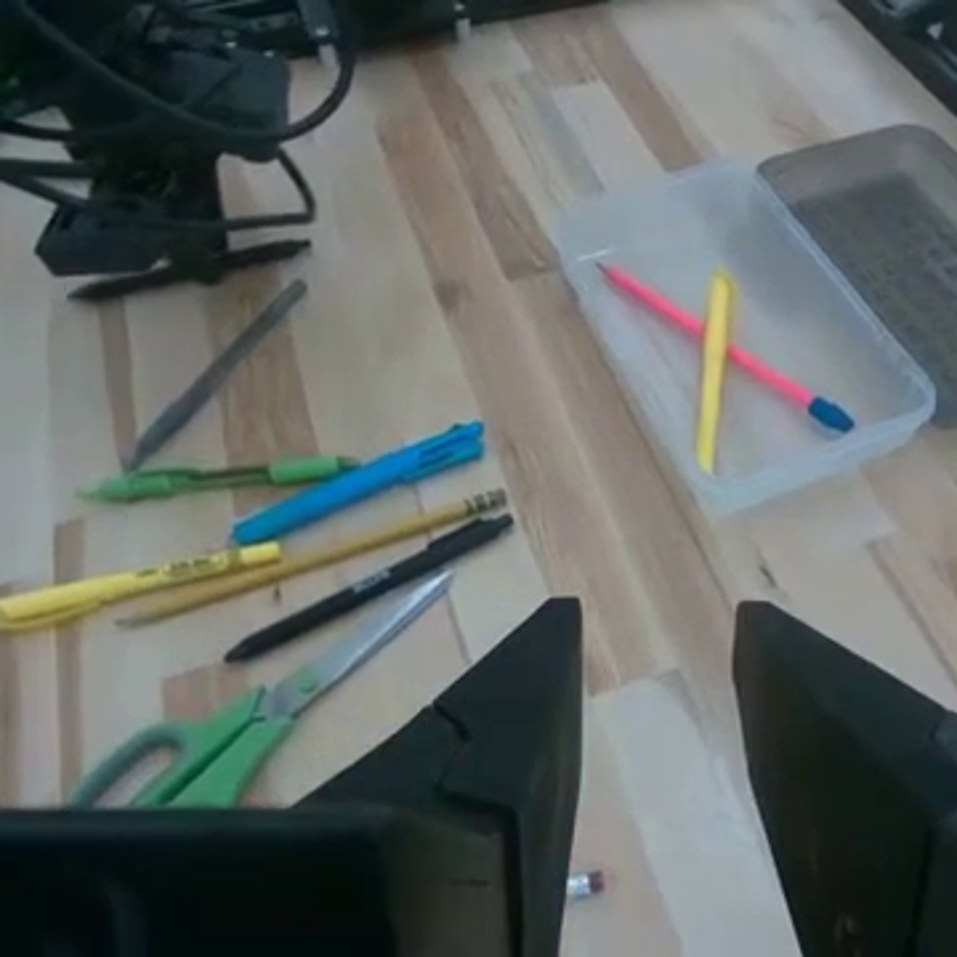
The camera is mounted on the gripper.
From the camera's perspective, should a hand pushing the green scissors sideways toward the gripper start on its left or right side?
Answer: left
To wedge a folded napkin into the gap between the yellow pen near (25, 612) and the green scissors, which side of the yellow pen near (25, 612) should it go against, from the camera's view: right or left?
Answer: right
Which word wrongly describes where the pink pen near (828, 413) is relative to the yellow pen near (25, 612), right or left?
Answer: left
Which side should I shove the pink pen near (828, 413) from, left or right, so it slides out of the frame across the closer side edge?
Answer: left
